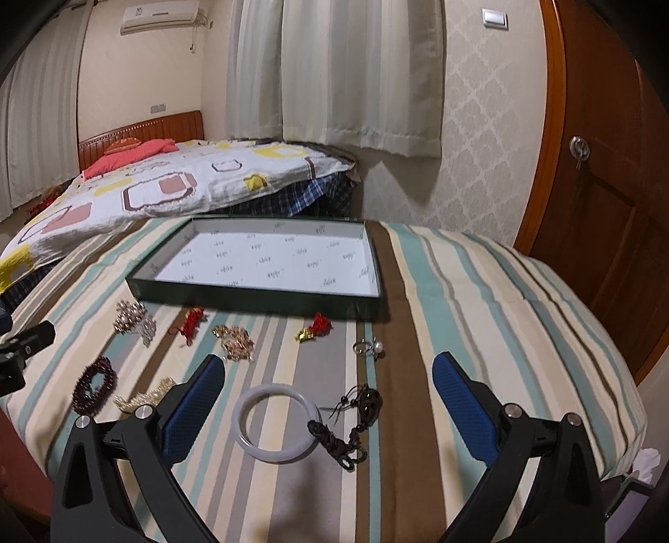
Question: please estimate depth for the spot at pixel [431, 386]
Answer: 8.3in.

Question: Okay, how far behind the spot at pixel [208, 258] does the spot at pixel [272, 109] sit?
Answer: 30.3in.

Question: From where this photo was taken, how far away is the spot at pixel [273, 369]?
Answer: 8.9in.

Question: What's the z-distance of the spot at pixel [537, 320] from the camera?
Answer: 11.2in.

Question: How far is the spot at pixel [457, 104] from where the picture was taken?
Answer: 23.9in.

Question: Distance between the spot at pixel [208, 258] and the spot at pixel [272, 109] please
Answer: 47.8in.

